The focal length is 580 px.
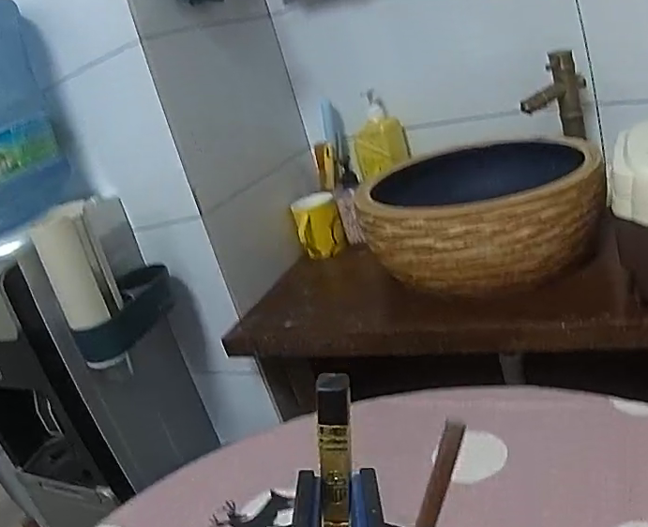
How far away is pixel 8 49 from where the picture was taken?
77.1 centimetres

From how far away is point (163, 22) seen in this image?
33.21 inches

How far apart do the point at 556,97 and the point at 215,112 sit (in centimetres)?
56.9

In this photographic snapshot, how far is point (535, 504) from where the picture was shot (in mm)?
421

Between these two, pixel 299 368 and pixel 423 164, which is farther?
pixel 423 164

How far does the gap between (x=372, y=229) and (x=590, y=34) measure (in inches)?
21.82

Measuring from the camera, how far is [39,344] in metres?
0.773

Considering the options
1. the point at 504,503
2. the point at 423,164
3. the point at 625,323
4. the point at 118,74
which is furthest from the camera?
the point at 423,164

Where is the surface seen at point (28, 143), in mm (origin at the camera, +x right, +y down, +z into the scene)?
(-458, -199, 806)

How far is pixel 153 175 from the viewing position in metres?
0.899

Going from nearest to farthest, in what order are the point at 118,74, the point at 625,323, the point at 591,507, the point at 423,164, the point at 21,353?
1. the point at 591,507
2. the point at 625,323
3. the point at 21,353
4. the point at 118,74
5. the point at 423,164

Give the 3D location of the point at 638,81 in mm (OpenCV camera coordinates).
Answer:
(556, -346, 892)

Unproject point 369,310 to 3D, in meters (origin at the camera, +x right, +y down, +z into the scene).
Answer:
(0.066, 0.069, 0.840)

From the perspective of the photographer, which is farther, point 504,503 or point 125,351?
point 125,351

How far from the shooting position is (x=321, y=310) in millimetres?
889

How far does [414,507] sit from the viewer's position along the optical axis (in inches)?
18.06

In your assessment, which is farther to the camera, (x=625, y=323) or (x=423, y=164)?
(x=423, y=164)

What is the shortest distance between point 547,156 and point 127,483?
2.936 ft

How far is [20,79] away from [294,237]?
59.3cm

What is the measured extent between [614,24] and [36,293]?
3.422 ft

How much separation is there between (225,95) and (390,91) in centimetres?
32.5

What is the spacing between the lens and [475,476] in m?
0.473

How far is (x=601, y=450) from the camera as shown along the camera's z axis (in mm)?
451
